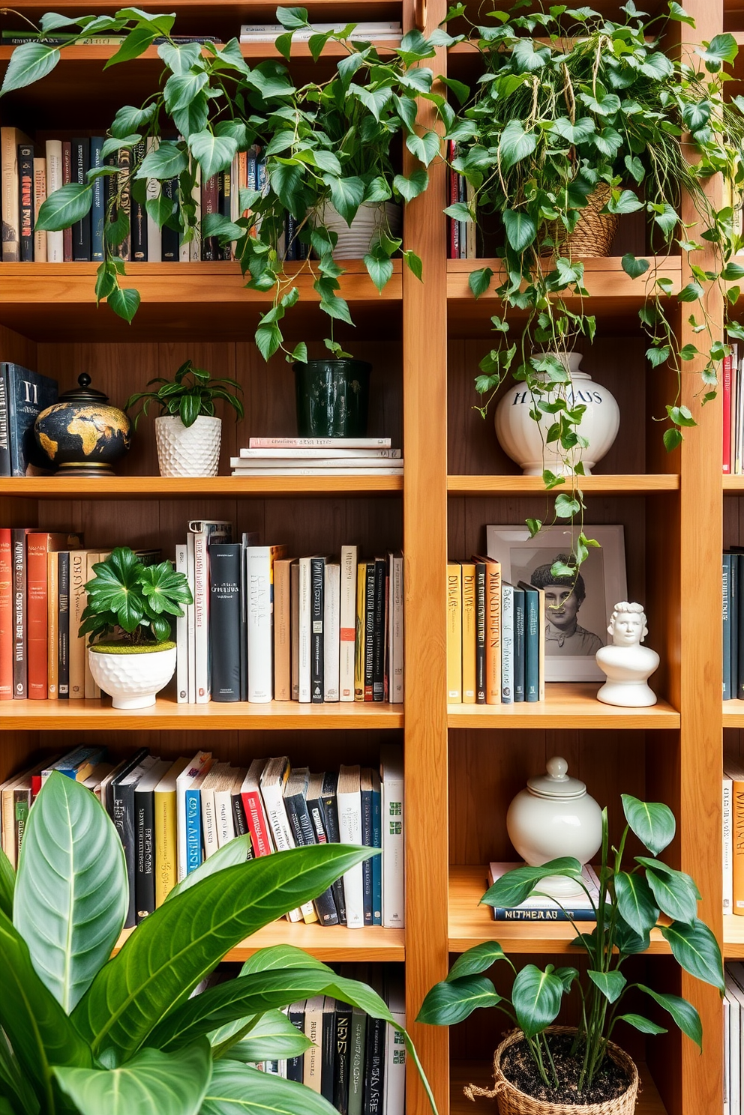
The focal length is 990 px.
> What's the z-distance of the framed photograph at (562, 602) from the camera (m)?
1.537 meters
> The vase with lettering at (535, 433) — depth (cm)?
147.7 centimeters
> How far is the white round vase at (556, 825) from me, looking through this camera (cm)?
149.0 centimeters
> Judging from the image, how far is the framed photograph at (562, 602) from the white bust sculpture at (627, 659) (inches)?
5.2 inches
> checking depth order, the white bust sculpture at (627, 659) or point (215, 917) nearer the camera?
Point (215, 917)
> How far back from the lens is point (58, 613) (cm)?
153.2 centimeters
